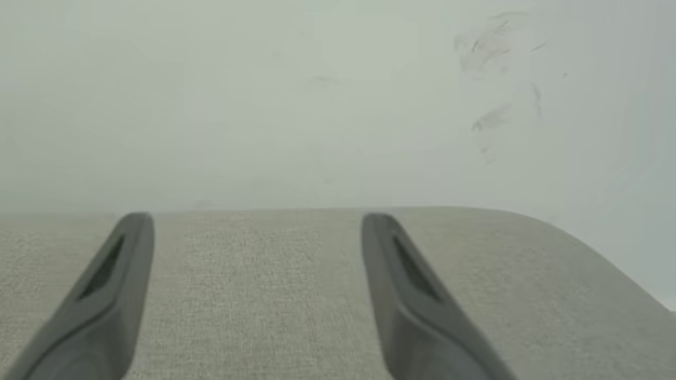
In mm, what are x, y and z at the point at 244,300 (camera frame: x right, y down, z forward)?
(-58, 70, 327)

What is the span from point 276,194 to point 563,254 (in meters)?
0.330

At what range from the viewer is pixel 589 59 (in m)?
0.669

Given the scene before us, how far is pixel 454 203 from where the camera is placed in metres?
0.714

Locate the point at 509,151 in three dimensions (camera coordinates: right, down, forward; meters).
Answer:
(0.211, -0.048, 0.699)

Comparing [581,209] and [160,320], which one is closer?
[160,320]

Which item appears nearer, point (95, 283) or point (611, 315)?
point (95, 283)

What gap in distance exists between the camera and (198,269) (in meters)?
0.353

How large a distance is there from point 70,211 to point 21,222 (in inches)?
8.50

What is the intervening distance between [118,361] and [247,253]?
1.005ft

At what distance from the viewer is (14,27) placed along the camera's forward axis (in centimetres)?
50.8

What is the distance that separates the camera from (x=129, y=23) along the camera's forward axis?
0.533 m

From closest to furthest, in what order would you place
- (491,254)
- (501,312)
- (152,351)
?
1. (152,351)
2. (501,312)
3. (491,254)

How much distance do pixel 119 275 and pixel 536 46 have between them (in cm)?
64.5

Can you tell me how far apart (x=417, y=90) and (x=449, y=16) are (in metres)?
0.086

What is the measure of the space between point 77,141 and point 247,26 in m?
0.237

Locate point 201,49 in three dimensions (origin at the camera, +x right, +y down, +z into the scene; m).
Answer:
(-0.148, -0.155, 0.562)

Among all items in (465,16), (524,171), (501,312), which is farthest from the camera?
(524,171)

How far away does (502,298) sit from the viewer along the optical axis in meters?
0.372

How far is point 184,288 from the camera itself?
331mm

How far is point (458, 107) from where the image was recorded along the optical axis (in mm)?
657

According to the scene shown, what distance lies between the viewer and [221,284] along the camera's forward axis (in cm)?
34.1

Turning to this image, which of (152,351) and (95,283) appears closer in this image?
(95,283)
